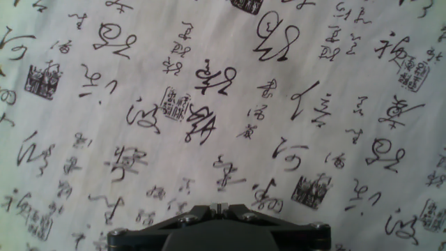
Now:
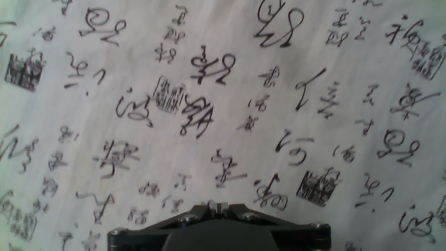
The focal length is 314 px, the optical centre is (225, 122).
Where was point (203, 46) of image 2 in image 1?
[206, 59]
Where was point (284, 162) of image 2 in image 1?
[280, 168]
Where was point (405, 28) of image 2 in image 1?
[393, 44]
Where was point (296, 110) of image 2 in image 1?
[291, 119]
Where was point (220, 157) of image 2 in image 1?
[221, 163]
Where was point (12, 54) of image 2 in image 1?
[31, 65]
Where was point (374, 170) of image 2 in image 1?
[363, 176]
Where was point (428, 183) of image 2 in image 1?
[414, 188]
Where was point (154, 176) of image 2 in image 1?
[160, 180]
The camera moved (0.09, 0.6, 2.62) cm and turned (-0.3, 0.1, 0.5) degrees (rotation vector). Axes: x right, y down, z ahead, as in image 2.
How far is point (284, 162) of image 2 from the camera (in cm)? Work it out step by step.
Same point in image 1: (280, 168)
Lens distortion: small
Corrected for the turn = (280, 168) rotated by (0.3, -0.1, -0.5) degrees = (280, 166)
Disparity in x = 280 - 284 = -4 px, too small to triangulate
Depth by eye ≈ 31.3 cm
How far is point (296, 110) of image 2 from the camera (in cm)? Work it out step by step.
Same point in image 1: (291, 119)
Lens distortion: small
Corrected for the turn = (291, 119) rotated by (0.3, -0.1, -0.5) degrees = (290, 117)
Disparity in y = 117 - 110 = 7 px, too small to triangulate
Depth by eye ≈ 30.5 cm
